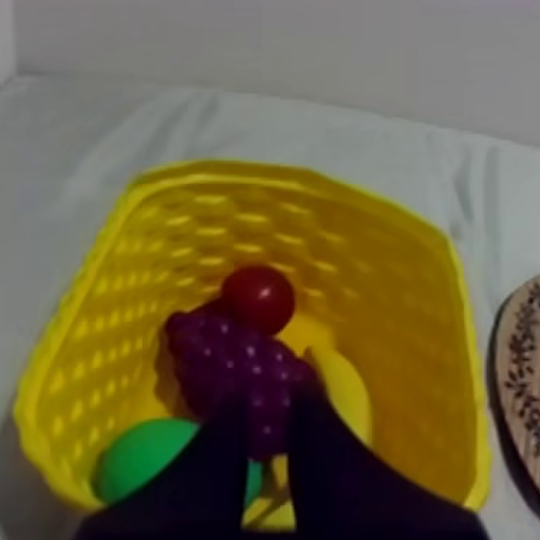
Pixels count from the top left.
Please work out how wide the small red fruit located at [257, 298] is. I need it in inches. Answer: The small red fruit located at [257, 298]: about 1.8 in.
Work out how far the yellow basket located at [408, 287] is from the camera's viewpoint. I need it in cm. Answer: That's 32.1 cm.
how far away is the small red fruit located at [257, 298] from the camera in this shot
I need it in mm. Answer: Depth: 339 mm.
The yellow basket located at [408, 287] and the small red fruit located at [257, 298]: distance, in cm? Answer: approx 9.1 cm
